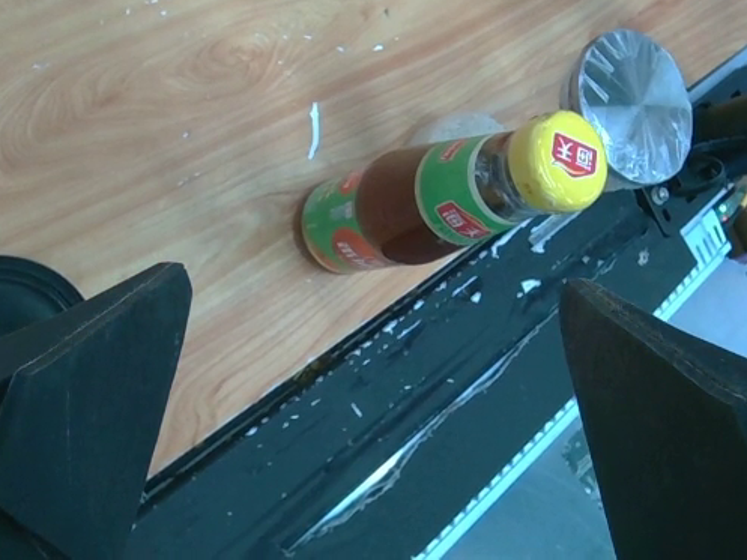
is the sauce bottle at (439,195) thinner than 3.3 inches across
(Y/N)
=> Y
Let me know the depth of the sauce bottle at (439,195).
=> 23.9 centimetres
